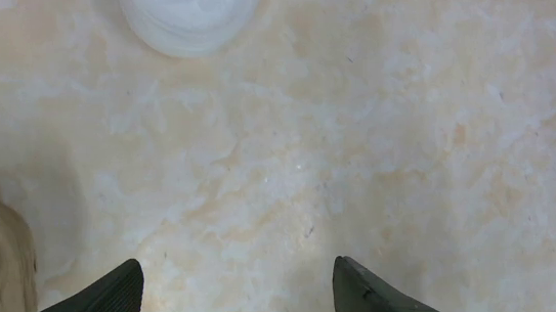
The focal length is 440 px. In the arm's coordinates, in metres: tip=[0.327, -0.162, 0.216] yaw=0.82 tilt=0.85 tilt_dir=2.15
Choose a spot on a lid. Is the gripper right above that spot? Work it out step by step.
Lid: pixel (190, 6)
Where the gripper would land: (171, 222)
Error right in the image ≈ 0.010 m
Error up in the image ≈ 0.149 m
Image right, in the arm's axes = (cos(yaw), sin(yaw)) = (cos(0.82), sin(0.82)) = (0.682, 0.731)
Image up, in the arm's axes = (-sin(yaw), cos(yaw)) = (-0.731, 0.682)
Move = error right · image right + error up · image up = 0.010 · (0.682, 0.731) + 0.149 · (-0.731, 0.682) = (-0.102, 0.109) m
Goal = tip + move = (0.327, -0.162) + (-0.102, 0.109) = (0.225, -0.053) m
Length of the move = √((-0.102)² + 0.109²) = 0.149 m
Lined up (within 0.02 m)? 0.149 ≥ 0.02, so no
